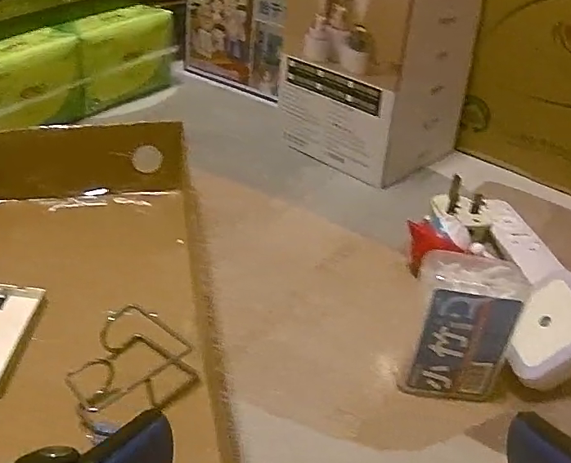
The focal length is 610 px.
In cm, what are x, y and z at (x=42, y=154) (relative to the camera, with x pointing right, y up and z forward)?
(-19.7, 6.4, 46.4)

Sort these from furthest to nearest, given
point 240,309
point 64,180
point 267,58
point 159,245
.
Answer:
point 267,58, point 64,180, point 159,245, point 240,309

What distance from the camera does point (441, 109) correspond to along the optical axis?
556 millimetres

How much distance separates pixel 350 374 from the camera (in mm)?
350

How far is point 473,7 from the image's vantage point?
20.39 inches

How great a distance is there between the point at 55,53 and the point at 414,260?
15.90 inches

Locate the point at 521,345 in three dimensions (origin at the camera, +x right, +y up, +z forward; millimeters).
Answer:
(140, -68, 340)

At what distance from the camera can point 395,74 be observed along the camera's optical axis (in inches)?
18.87

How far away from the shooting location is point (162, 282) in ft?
1.336

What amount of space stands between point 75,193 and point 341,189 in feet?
0.748

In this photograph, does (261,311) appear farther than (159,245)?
No

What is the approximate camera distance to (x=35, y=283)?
396 millimetres

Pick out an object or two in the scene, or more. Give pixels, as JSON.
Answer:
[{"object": "cardboard tray", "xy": [210, 277]}]

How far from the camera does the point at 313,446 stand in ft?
1.002

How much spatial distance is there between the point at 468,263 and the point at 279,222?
204mm

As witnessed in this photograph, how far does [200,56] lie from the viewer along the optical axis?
0.737 meters

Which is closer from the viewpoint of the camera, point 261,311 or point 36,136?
point 261,311

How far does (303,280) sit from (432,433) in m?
0.149
